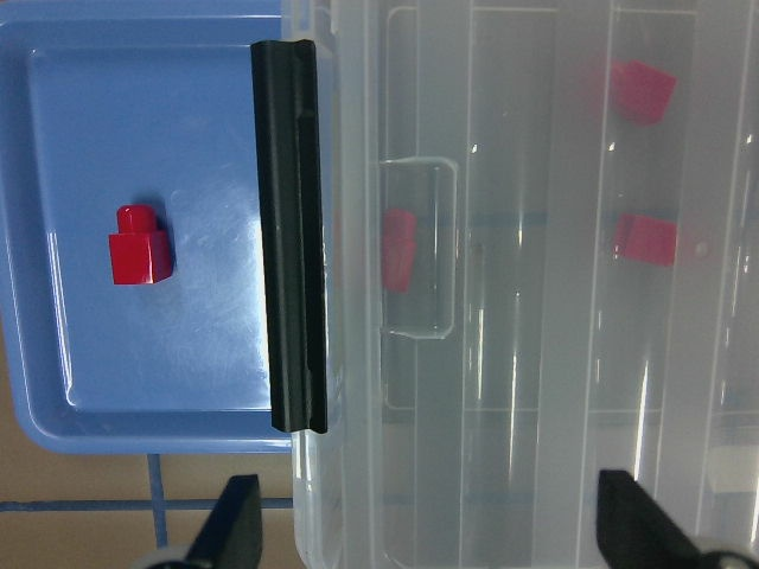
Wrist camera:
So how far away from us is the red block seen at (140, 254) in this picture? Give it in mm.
~396 mm
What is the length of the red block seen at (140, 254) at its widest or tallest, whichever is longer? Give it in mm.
~58 mm
